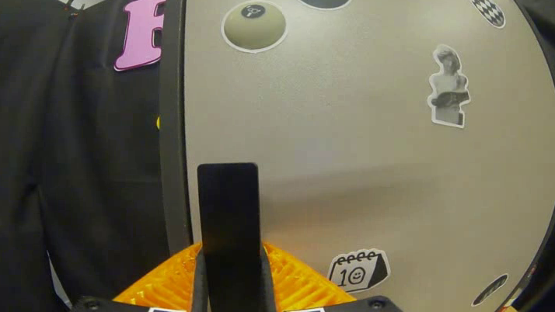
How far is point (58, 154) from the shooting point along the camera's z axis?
0.620 metres

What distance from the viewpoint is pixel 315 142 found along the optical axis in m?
0.148

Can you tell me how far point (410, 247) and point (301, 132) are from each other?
0.117m

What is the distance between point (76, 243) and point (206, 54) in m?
0.857

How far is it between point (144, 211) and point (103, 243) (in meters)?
0.212

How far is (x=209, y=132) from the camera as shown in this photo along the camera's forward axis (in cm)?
15.4

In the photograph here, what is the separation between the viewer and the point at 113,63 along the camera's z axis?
64.8cm

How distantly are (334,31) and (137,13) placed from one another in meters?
0.831

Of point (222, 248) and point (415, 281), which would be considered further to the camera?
point (415, 281)

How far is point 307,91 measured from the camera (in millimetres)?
148

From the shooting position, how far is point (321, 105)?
0.148 metres

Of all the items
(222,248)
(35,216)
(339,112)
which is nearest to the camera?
(222,248)

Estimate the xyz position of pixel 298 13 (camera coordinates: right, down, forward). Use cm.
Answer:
(1.8, -10.8, 14.5)

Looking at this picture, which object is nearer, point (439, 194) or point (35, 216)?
point (439, 194)

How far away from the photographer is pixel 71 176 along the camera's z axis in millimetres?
620

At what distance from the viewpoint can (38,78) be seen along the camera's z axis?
0.584m

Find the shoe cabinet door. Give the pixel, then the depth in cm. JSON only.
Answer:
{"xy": [357, 147], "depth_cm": 14.5}

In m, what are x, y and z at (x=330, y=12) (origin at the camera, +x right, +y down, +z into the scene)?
(0.040, -0.110, 0.144)
